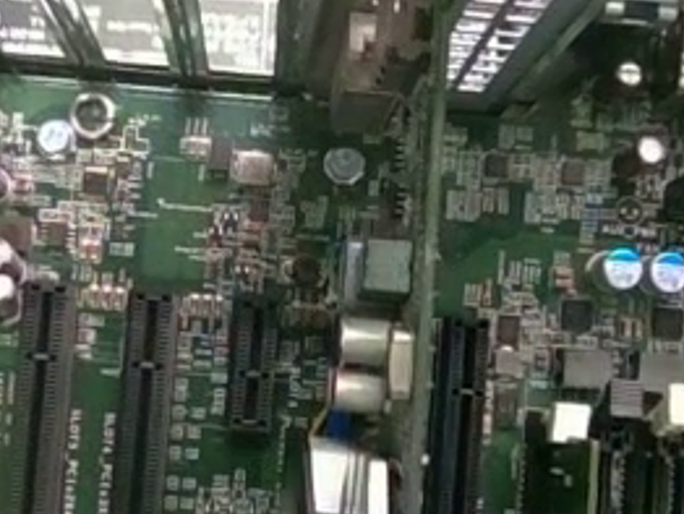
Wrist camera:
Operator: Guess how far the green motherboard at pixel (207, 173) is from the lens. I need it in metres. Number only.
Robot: 0.208
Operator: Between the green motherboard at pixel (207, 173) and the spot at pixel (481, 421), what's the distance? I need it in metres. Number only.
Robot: 0.074
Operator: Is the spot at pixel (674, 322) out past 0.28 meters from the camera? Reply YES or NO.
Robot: NO
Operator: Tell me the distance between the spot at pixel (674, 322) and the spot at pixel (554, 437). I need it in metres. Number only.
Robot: 0.041
